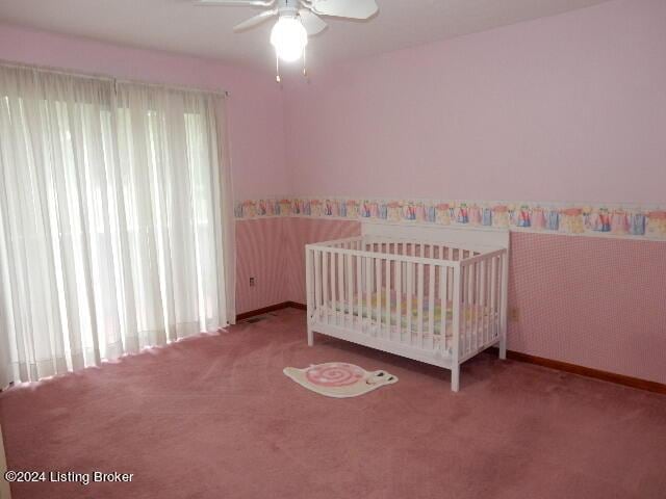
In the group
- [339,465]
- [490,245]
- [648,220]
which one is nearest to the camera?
[339,465]

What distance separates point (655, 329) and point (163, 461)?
288 centimetres

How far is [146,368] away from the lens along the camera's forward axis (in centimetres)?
352

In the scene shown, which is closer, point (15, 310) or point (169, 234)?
point (15, 310)

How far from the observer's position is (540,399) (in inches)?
115

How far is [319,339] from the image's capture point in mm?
4109

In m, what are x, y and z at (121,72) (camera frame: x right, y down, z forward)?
(-1.58, -1.32, 3.63)

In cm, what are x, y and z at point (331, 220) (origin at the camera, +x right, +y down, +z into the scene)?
(-1, -27, 468)

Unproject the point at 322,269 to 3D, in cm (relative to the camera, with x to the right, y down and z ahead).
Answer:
(-9, 17, 397)

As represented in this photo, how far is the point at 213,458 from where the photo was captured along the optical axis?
2391 mm

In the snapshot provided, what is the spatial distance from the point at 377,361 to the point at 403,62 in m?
2.35

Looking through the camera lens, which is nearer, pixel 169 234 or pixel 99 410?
pixel 99 410

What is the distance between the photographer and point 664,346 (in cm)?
292

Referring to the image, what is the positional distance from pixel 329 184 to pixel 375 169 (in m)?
0.58

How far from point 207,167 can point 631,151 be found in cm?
312

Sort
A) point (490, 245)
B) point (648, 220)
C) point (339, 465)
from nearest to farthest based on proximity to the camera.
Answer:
point (339, 465) → point (648, 220) → point (490, 245)

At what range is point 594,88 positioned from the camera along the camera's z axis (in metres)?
2.99

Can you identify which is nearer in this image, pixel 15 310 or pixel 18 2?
pixel 18 2

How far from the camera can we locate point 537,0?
9.22ft

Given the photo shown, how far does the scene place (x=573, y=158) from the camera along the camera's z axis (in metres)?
3.13

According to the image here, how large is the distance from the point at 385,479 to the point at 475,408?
0.87 meters

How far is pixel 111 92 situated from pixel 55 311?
5.27 ft

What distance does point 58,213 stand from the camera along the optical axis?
330 centimetres
